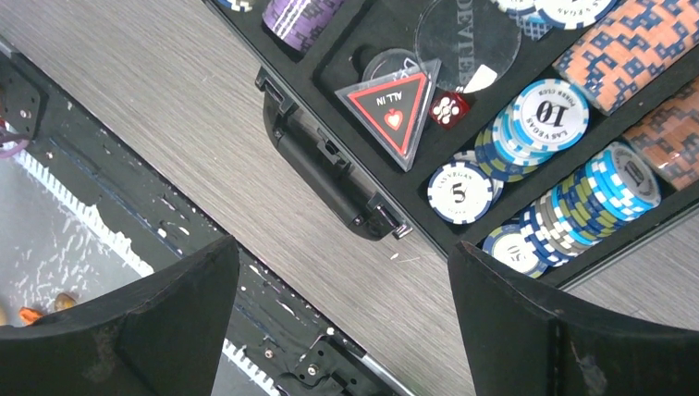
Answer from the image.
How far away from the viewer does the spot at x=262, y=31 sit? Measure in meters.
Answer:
Depth: 0.277m.
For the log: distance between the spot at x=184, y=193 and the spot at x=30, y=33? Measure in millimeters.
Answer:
My estimate is 262mm.
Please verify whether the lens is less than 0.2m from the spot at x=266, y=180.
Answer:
No.
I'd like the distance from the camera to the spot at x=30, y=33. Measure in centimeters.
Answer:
44.5cm.
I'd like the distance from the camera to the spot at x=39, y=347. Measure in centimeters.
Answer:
Roughly 5.4cm from the viewpoint.
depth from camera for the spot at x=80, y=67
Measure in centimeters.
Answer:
Somewhere near 42.7cm.
